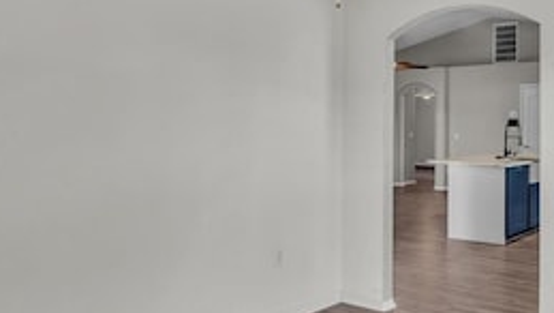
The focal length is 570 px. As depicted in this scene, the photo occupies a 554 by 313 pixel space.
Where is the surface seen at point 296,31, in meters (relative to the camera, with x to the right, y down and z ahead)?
(0.17, -0.95, 4.39)

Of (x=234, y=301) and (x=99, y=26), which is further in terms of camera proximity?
(x=234, y=301)

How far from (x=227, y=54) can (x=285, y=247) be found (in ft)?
4.82

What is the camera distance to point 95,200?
11.5ft

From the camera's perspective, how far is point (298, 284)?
4.52 metres

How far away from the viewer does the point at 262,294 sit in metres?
4.29

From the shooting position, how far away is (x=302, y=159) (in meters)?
4.52

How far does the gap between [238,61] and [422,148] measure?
32.8ft

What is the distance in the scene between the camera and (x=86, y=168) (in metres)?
3.46

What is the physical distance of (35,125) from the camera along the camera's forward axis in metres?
3.28

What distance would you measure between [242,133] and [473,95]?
275 inches

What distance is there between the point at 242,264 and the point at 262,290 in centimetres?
27

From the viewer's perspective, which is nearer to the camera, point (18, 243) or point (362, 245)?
point (18, 243)

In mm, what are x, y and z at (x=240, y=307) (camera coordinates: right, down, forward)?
(-192, 1014, 4167)

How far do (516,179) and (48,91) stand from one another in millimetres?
5197

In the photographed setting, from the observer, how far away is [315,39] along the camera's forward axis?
4.53 metres

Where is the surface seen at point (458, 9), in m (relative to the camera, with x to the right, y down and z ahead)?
(1.31, -1.07, 3.93)

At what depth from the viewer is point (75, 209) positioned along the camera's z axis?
11.3 ft

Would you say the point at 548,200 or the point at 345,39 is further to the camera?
the point at 345,39

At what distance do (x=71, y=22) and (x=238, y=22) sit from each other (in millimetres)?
1059

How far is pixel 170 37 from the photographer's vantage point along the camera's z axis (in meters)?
3.71
